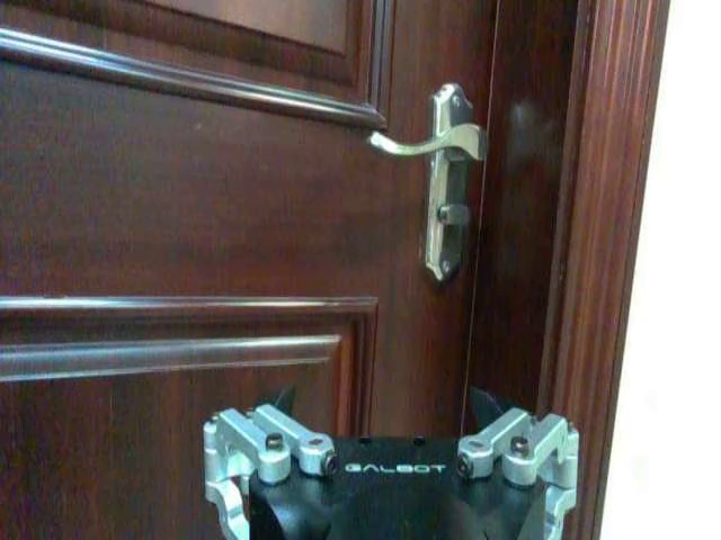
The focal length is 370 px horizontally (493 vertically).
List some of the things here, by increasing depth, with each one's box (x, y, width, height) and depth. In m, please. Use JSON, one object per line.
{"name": "brown wooden door", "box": [0, 0, 492, 539], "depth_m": 0.298}
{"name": "metal door handle", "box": [367, 83, 121, 198], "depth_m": 0.321}

